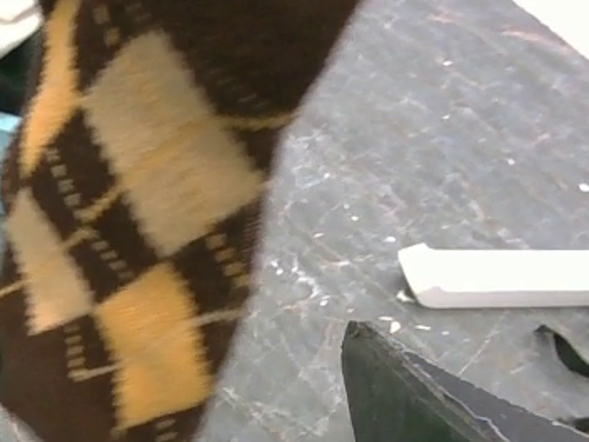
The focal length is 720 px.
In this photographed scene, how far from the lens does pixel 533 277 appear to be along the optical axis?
451 millimetres

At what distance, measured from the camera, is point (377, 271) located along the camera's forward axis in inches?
17.78

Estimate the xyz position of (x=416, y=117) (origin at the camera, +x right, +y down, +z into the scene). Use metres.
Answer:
(0.090, -0.078, 0.577)

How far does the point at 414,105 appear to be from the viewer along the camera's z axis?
589mm

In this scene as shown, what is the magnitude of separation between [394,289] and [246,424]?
137 mm

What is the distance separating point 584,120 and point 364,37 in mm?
191

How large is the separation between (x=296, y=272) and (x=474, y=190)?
166mm

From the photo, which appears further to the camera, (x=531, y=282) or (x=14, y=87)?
(x=531, y=282)

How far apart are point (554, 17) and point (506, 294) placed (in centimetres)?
40.9

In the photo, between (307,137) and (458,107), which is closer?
(307,137)

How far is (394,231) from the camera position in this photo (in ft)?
1.579

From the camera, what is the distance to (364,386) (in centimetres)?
13.6

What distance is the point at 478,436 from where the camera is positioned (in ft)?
0.295

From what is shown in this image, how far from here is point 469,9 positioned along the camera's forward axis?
2.390ft

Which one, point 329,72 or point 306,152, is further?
point 329,72

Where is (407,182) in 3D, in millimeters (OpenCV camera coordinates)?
(76, -26, 520)

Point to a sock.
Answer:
[142,185]

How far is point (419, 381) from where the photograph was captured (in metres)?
0.110
